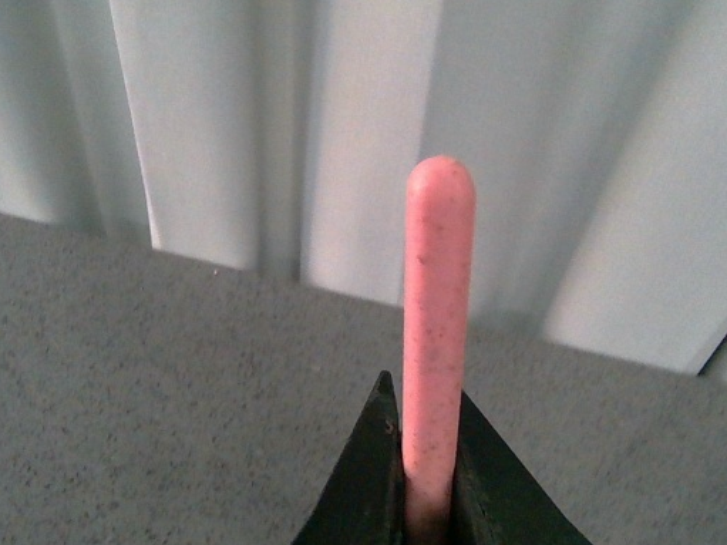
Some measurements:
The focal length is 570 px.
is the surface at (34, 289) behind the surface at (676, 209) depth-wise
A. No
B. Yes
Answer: B. Yes
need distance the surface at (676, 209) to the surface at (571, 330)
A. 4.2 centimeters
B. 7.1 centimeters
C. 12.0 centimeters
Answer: C. 12.0 centimeters
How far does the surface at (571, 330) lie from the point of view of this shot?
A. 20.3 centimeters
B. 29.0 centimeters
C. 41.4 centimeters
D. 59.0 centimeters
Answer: C. 41.4 centimeters
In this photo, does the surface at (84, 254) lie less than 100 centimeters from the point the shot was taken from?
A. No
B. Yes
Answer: B. Yes
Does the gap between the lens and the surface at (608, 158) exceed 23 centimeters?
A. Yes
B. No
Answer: A. Yes
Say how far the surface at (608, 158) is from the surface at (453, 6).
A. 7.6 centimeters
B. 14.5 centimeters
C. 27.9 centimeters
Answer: B. 14.5 centimeters
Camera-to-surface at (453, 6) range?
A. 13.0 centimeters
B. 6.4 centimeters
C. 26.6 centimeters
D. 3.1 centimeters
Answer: C. 26.6 centimeters
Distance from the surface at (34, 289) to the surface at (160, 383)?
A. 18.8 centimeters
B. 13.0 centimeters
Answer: B. 13.0 centimeters
